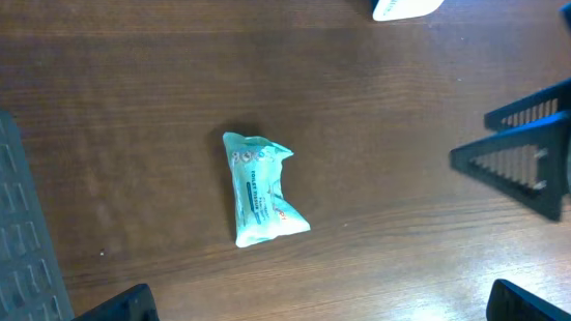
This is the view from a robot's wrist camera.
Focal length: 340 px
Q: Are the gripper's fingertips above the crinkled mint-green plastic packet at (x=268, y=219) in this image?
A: no
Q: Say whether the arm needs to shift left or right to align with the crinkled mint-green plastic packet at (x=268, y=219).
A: left
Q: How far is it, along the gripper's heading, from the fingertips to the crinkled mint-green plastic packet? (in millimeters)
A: 231
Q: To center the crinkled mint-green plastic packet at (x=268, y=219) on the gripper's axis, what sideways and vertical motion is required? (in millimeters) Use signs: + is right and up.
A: -58, -119
